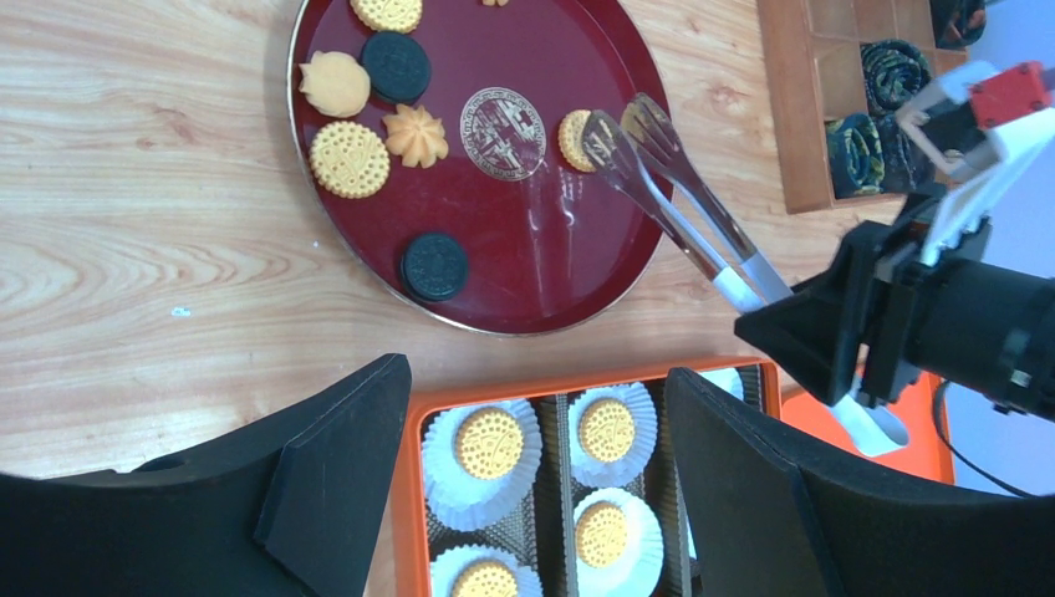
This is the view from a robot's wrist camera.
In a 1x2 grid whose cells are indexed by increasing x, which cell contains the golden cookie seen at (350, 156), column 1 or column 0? column 0
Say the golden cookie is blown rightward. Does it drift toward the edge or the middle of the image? the middle
